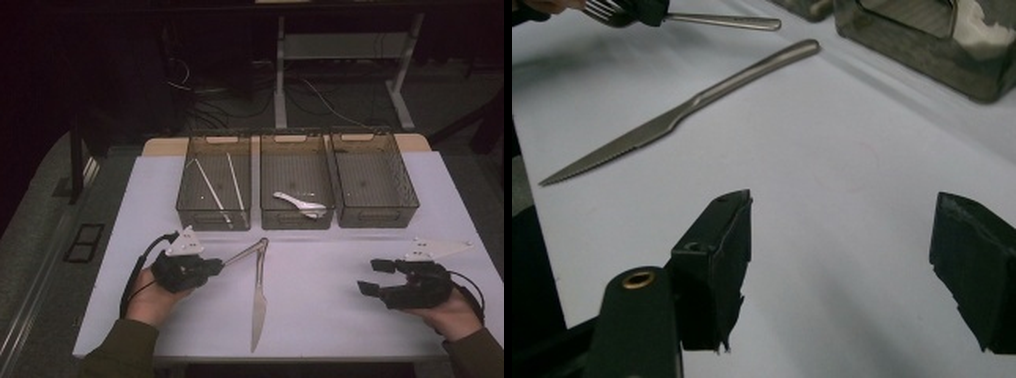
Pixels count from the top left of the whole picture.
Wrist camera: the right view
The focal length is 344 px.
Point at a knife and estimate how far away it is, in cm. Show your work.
Location: (679, 111)
Edges: (554, 184), (816, 41)
Apparent span = √((816 - 554)² + (184 - 41)²) = 298 px
Actual span ≈ 22.4 cm
Depth = focal length × actual span / apparent span = 344 × 22.4 / 298 = 25.9 cm
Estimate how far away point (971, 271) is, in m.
0.08
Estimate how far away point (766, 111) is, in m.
0.25
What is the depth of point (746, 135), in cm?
23.4
